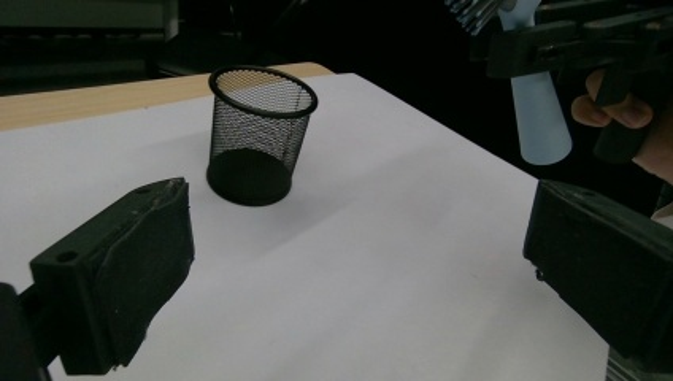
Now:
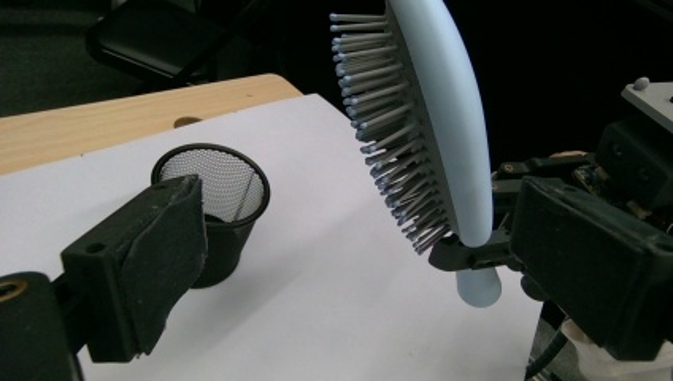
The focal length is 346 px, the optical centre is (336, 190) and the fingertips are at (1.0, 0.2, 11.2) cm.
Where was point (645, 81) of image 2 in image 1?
out of view
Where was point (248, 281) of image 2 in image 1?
[300, 204]
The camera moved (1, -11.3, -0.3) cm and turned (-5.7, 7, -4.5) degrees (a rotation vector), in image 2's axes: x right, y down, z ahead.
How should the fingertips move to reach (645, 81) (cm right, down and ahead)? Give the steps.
Same point in image 1: out of view, so can't triangulate
Depth by eye ≈ 16.5 cm
Right of the camera ≈ 14.9 cm
Down from the camera ≈ -5.3 cm
From the fingertips = (right, down, depth) - fingertips = (14.9, -5.3, 16.5) - (1.0, 0.2, 11.2) = (13.9, -5.5, 5.3) cm
Between the fingers? no
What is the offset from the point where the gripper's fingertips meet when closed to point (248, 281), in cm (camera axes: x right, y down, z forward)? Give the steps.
Same point in image 1: (300, 204)
Lens distortion: small
Without the rotation = (300, 204) rotated by (5.7, -7, 4.5) degrees = (257, 165)
Shift in y = 165 - 281 = -116 px
Pixels from centre = 165 - 190 = -25 px
Depth = (focal length × move down - pixels from centre × move ahead) / shift = (346 × (-11.3) - (-25) × (-0.3)) / (-116) = (-3909.8 - 7.5) / (-116) = -3917.3 / (-116) = 33.8 cm
Right of the camera = (x - centre x) × depth / focal length = (248 - 336) × 33.8 / 346 = -8.6 cm
Down from the camera = (y - centre y) × depth / focal length = (281 - 190) × 33.8 / 346 = 8.9 cm
From the fingertips = (right, down, depth) - fingertips = (-8.6, 8.9, 33.8) - (1.0, 0.2, 11.2) = (-9.6, 8.7, 22.6) cm
Between the fingers? no
